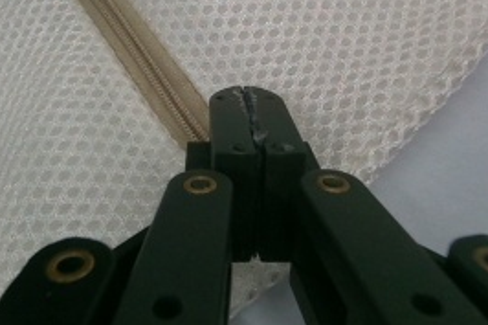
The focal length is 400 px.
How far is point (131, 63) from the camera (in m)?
0.103
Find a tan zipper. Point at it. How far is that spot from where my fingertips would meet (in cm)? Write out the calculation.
Where the fingertips would meet: at (251, 133), depth ≈ 11.2 cm
Tan zipper: at (173, 96), depth ≈ 9.9 cm
Ahead = object depth − fingertip depth = 9.9 − 11.2 = -1.3 cm
Right of the fingertips ≈ -2.0 cm
Down from the fingertips ≈ -1.0 cm
Straight-line distance = √(ahead² + right² + down²) = √((-1.3)² + (-2.0)² + (-1.0)²) = 2.6 cm
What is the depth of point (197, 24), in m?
0.104
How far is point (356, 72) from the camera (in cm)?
9.6
